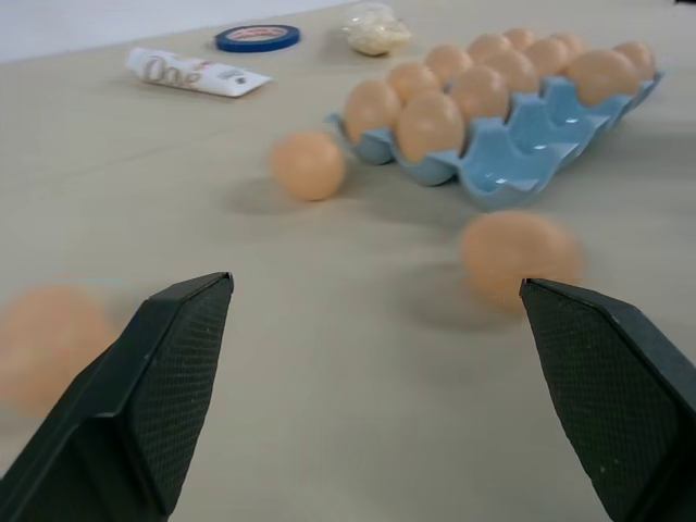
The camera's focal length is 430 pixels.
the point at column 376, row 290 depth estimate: 18.5 cm
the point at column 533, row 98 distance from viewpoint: 25.8 cm
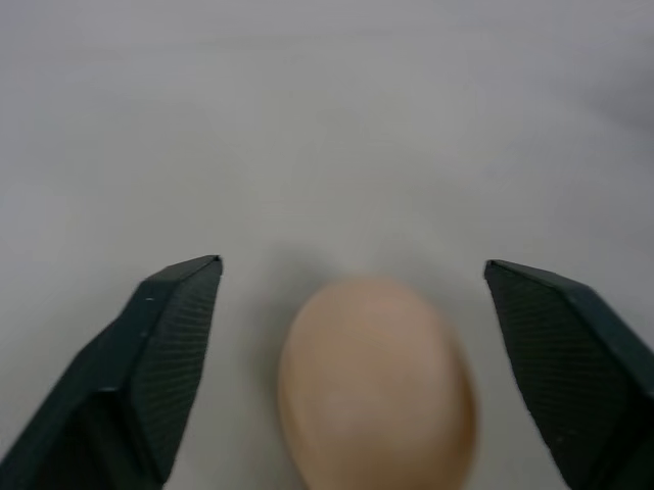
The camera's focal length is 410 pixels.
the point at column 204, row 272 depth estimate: 8.6 cm
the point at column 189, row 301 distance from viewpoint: 7.7 cm
